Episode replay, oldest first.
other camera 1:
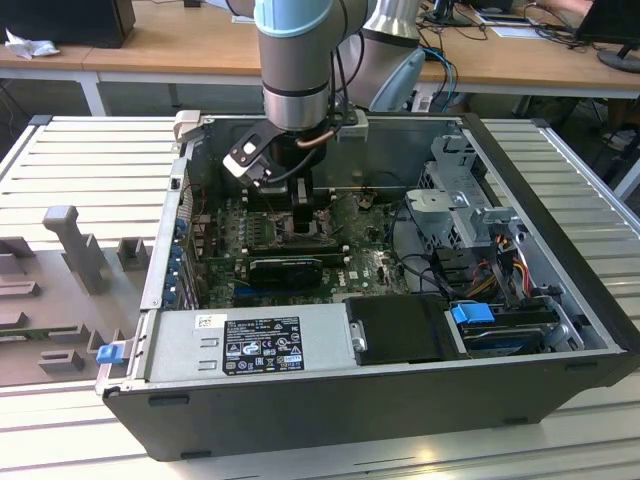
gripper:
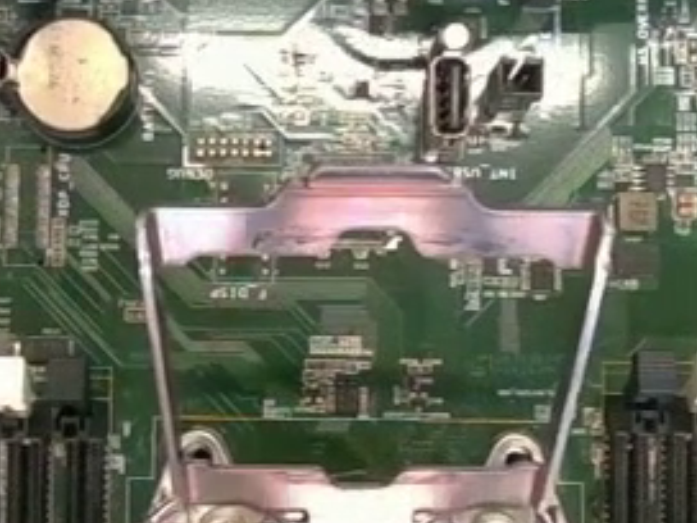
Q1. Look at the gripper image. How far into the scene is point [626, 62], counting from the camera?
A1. about 188 mm

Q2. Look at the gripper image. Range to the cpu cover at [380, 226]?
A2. about 181 mm

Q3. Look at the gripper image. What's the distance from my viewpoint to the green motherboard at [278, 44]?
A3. about 186 mm

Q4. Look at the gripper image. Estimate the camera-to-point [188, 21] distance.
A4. about 186 mm

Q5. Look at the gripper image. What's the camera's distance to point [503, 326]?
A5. about 180 mm

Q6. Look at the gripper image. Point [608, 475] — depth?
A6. about 176 mm

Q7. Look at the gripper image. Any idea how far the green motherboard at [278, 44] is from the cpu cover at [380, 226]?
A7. about 38 mm

